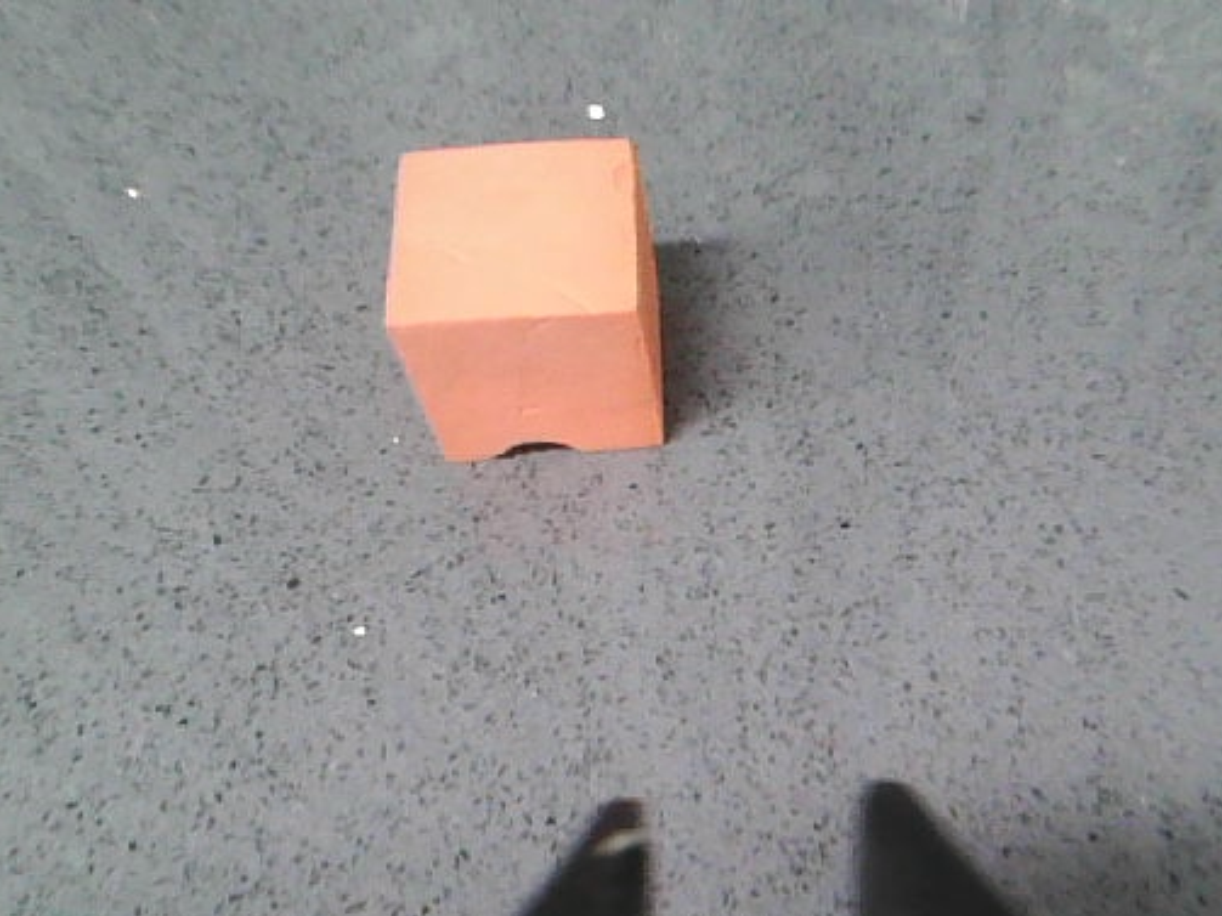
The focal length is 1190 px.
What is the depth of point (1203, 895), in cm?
27.7
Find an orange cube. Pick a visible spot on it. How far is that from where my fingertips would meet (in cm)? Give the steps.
Where the fingertips would meet: at (778, 883), depth ≈ 11.7 cm
Orange cube: at (521, 314), depth ≈ 28.9 cm
Ahead = object depth − fingertip depth = 28.9 − 11.7 = 17.2 cm
Right of the fingertips ≈ -5.8 cm
Down from the fingertips ≈ -9.0 cm
Straight-line distance = √(ahead² + right² + down²) = √(17.2² + (-5.8)² + (-9.0)²) = 20.3 cm
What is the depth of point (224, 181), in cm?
39.7
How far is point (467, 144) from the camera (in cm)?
40.4
